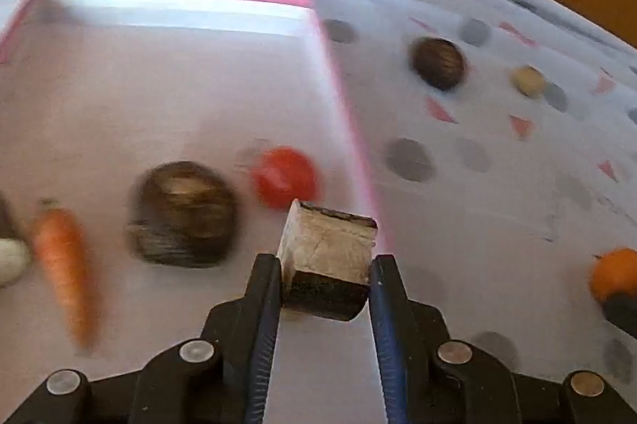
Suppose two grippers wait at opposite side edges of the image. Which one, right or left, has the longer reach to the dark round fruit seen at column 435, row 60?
left
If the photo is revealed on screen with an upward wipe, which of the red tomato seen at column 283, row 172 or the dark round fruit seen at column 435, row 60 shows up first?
the red tomato
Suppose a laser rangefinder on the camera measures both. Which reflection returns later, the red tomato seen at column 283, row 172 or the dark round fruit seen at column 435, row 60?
the dark round fruit
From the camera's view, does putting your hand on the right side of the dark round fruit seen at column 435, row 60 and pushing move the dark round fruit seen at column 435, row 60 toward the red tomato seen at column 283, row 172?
yes
